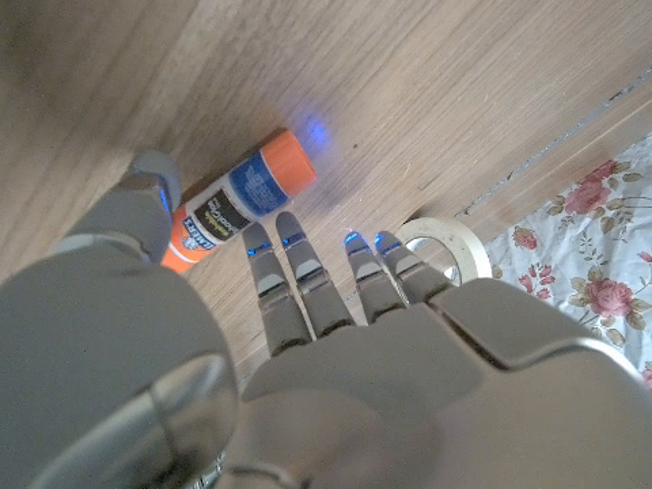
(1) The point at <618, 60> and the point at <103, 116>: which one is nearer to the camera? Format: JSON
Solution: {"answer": "point at <103, 116>"}
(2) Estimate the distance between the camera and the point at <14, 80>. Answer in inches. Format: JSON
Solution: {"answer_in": 3.8}
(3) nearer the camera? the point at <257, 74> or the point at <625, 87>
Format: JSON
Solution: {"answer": "point at <257, 74>"}
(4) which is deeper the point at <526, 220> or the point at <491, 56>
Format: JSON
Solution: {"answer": "point at <526, 220>"}
